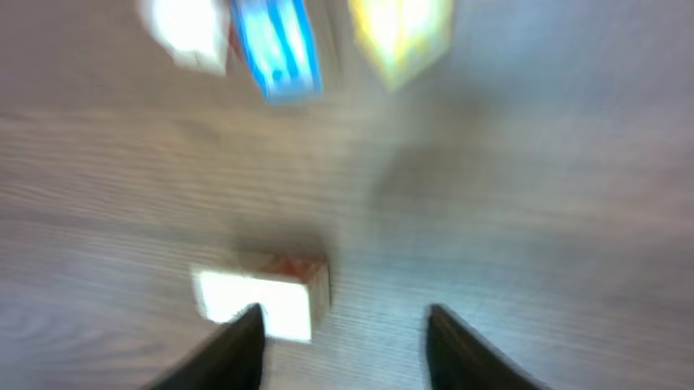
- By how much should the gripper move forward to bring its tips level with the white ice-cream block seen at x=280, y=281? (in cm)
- Something like 6.6 cm.
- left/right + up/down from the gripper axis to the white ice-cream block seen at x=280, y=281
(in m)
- Move 0.031 m to the left and 0.039 m down.
